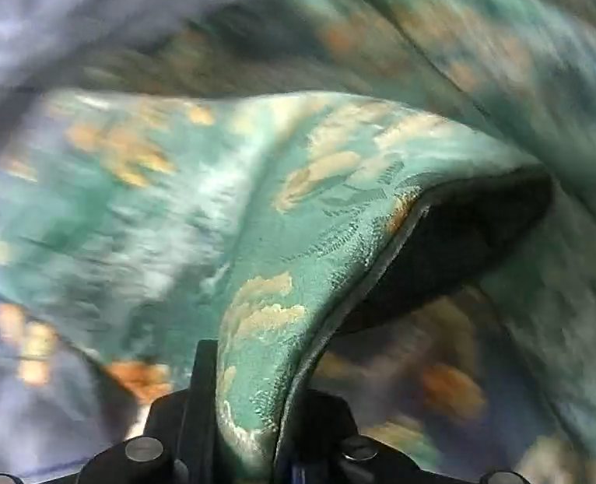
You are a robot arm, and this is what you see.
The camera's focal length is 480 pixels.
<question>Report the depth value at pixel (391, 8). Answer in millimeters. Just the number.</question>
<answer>457</answer>
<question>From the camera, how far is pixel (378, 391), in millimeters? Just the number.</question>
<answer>206</answer>
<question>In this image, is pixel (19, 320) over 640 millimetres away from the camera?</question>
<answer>No.</answer>
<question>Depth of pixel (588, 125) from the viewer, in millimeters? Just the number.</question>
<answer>319</answer>
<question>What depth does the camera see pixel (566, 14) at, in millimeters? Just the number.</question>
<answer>433</answer>
